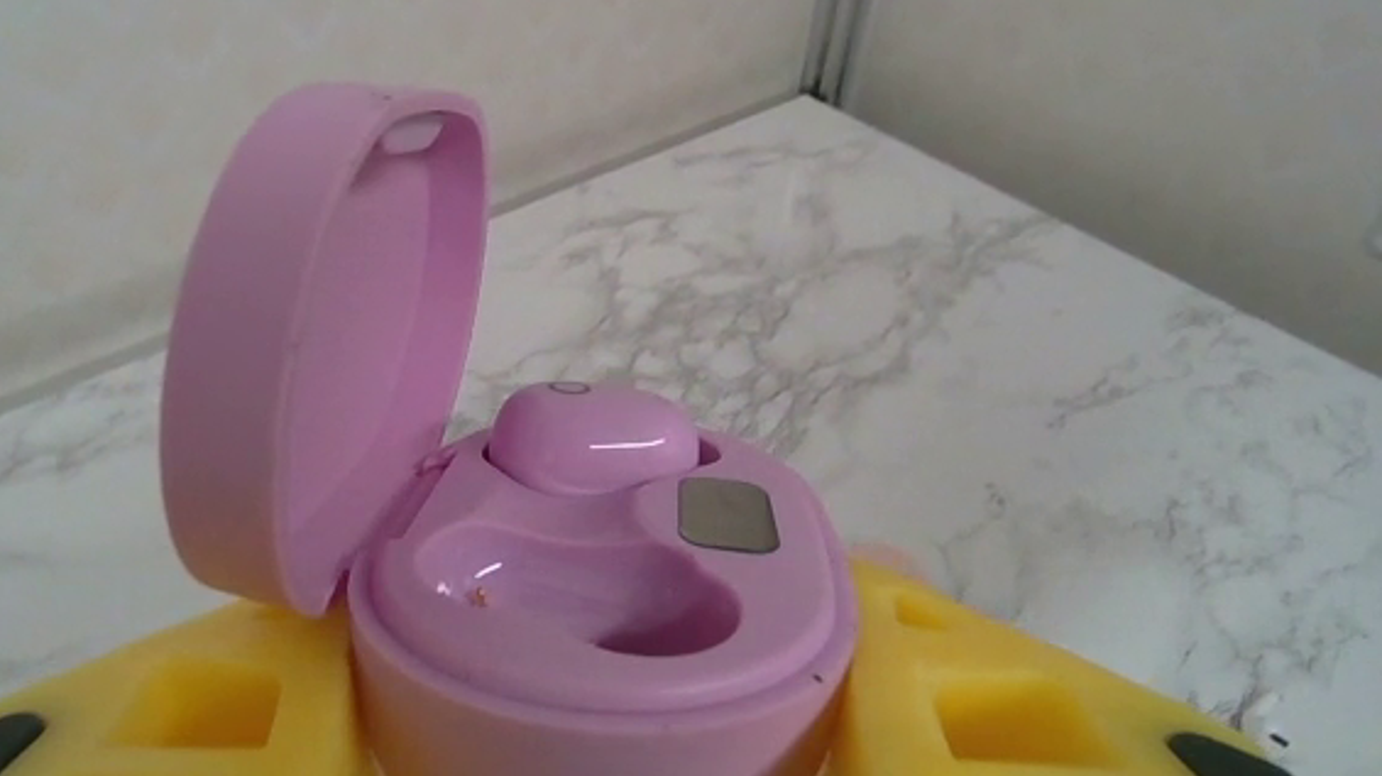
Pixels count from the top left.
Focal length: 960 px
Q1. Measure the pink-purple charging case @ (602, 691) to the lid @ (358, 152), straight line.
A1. Roughly 0.038 meters

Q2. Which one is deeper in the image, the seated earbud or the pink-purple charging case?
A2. The seated earbud

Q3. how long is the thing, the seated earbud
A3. Roughly 0.021 meters

